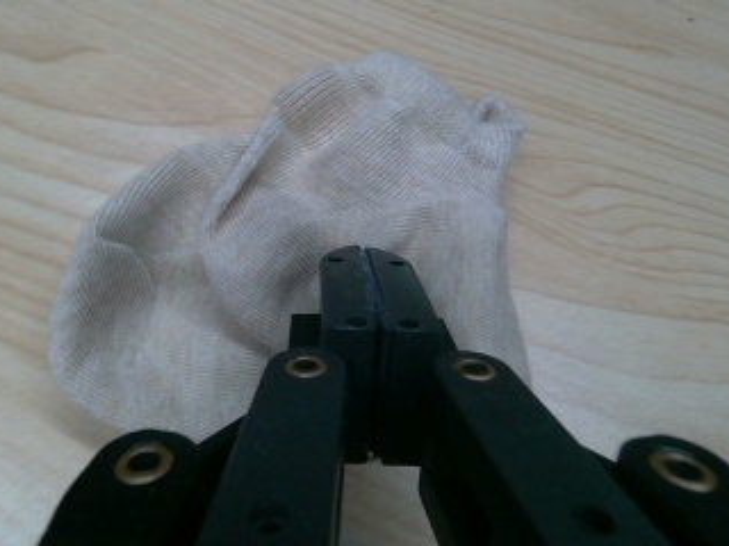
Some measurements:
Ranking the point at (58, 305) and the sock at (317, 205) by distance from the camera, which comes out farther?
The sock at (317, 205).

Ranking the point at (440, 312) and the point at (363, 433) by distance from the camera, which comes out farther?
The point at (440, 312).

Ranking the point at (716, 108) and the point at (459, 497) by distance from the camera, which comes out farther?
The point at (716, 108).

